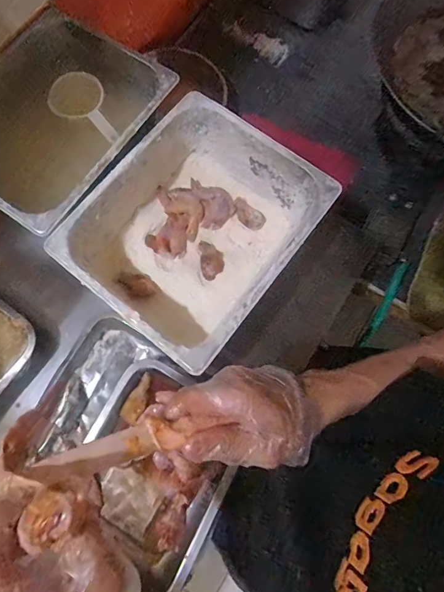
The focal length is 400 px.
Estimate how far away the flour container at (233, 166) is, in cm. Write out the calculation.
Edge pixels: (265, 134), (119, 316)
True span ≈ 34.3 cm
Span in pixels = √((265 − 119)² + (316 − 134)²) = 233 px
Depth = focal length × true span ÷ span in pixels = 400 × 34.3 ÷ 233 = 58.9 cm
